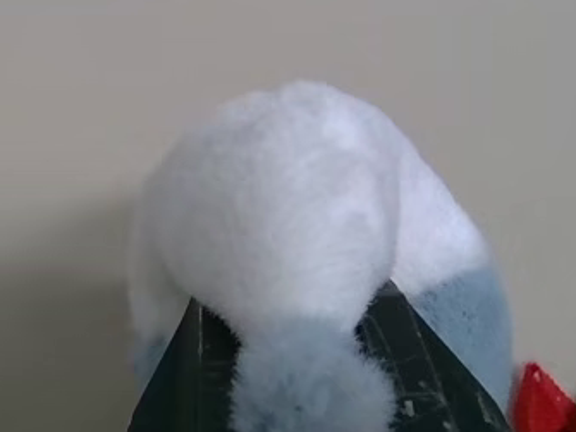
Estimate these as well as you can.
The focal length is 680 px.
How far does point (284,389) lie from the point of view of this shot? Use inches. Digits only.
2.5
Looking at this photo, what's the depth of point (186,145)? Use inches. Digits only.
3.3
Give me the range from the camera to point (203,405). Use inches. Digits only.
2.5
What is the depth value of point (330,308)? Use inches. Digits only.
2.7
